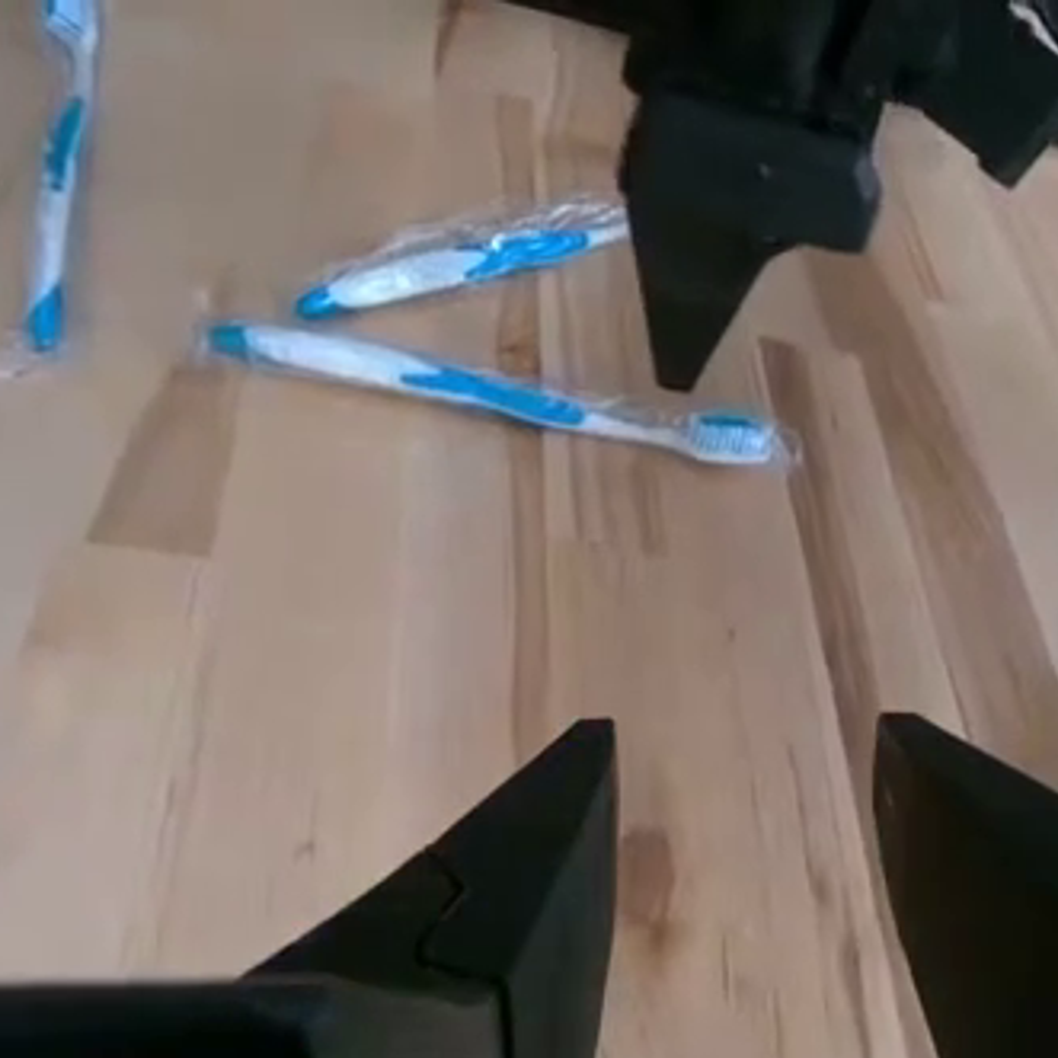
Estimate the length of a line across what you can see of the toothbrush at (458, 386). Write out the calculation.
True span ≈ 19.2 cm
Opposite edges: (206, 337), (783, 450)
Apparent span = √((783 − 206)² + (450 − 337)²) = 588 px
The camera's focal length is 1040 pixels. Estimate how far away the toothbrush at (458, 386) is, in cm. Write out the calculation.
Depth = focal length × true span / apparent span = 1040 × 19.2 / 588 = 34.0 cm
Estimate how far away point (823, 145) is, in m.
0.215
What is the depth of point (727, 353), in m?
0.399
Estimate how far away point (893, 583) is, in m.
0.354
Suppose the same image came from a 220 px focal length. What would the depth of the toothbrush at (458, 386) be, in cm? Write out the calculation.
Depth = focal length × true span / apparent span = 220 × 19.2 / 588 = 7.2 cm
